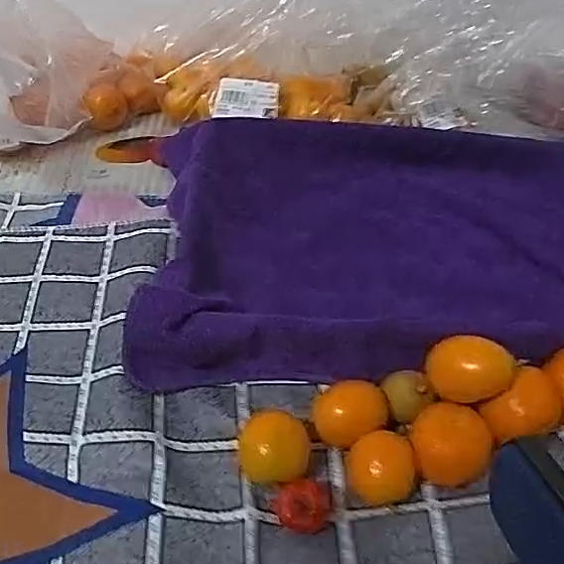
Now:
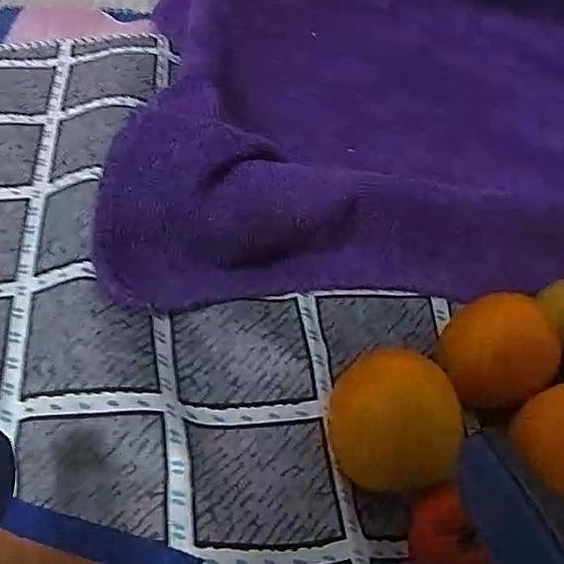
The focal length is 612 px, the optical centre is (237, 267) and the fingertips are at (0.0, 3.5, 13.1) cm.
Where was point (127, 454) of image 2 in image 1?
[133, 461]
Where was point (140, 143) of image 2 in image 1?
[143, 301]
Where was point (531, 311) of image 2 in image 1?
[368, 391]
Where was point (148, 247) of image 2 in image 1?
[151, 358]
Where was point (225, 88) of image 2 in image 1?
[199, 263]
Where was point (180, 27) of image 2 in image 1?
[180, 215]
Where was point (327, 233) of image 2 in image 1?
[248, 351]
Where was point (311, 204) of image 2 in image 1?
[234, 334]
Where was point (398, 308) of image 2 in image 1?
[296, 391]
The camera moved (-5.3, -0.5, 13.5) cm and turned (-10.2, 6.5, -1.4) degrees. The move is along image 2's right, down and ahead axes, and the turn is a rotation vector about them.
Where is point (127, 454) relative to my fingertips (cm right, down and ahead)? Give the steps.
Match in image 1: (133, 461)
Lens distortion: small
With the camera's turn undone = (133, 461) rotated by (10.2, -6.5, 1.4) degrees = (62, 346)
Disparity in y = 346 - 454 = -108 px
Pixels from centre = 346 - 267 = 79 px
Depth = (focal length × move down - pixels from centre × move ahead) / disparity = (612 × (-0.5) - 79 × 13.5) / (-108) = (-306 - 1066.5) / (-108) = -1372.5 / (-108) = 12.7 cm
Right of the camera ≈ -2.4 cm
Down from the camera ≈ 4.1 cm
Offset = (right, down, depth) - fingertips = (-2.4, 4.1, 12.7) - (0.0, 3.5, 13.1) = (-2.4, 0.6, -0.4) cm
If I closed now, would that point be between the fingertips? maybe
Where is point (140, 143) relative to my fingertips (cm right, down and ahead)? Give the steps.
Match in image 1: (143, 301)
Lens distortion: small
With the camera's turn undone = (143, 301) rotated by (10.2, -6.5, 1.4) degrees = (70, 188)
Disparity in x = 70 - 140 = -70 px
Pixels from centre = 70 - 237 = -167 px
Depth = (focal length × move right - pixels from centre × move ahead) / disparity = (612 × (-5.3) - (-167) × 13.5) / (-70) = (-3243.6 - (-2254.5)) / (-70) = -989.1 / (-70) = 14.1 cm
Right of the camera = (x - centre x) × depth / focal length = (140 - 237) × 14.1 / 612 = -2.2 cm
Down from the camera = (y - centre y) × depth / focal length = (143 - 267) × 14.1 / 612 = -2.9 cm
Offset = (right, down, depth) - fingertips = (-2.2, -2.9, 14.1) - (0.0, 3.5, 13.1) = (-2.2, -6.4, 1.0) cm
If I closed now, would that point be between the fingertips? no
